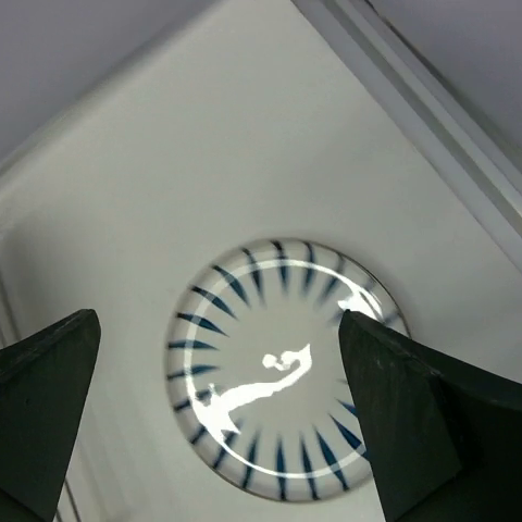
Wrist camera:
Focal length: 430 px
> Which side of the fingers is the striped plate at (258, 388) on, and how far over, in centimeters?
3.4cm to the right to line up with the striped plate at (258, 388).
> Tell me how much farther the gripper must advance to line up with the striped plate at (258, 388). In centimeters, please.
7.0cm along the approach axis.
